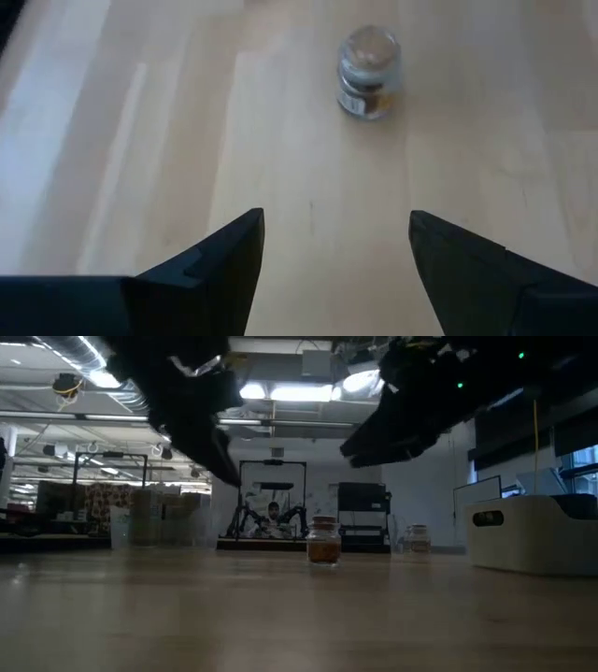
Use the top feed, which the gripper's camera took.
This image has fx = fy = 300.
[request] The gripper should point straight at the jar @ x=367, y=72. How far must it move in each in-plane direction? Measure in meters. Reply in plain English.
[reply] 0.030 metres to the right and 0.049 metres up to line up with the jar @ x=367, y=72.
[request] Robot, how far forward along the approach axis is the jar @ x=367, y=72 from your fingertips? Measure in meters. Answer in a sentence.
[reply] It's 0.097 metres.
